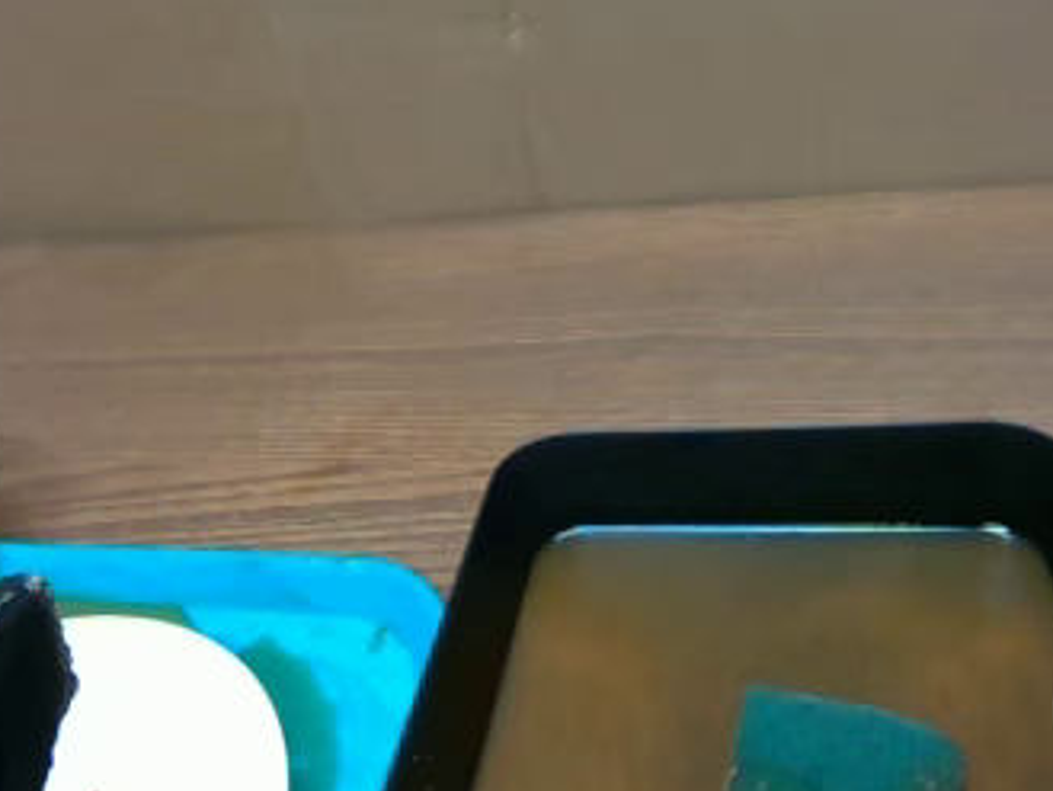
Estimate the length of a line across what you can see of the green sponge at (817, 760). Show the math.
Actual size ≈ 5.3 cm
Edge pixels: (737, 760), (964, 760)
Apparent size = 964 - 737 = 227 px
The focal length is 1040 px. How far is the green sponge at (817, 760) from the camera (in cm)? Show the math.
Distance = focal length * actual size / apparent size = 1040 * 5.3 / 227 = 24.3 cm
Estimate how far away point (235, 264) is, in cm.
66.4
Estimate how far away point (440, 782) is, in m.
0.27
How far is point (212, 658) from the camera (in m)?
0.32
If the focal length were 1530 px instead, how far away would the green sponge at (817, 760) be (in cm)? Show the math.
Distance = focal length * actual size / apparent size = 1530 * 5.3 / 227 = 35.7 cm
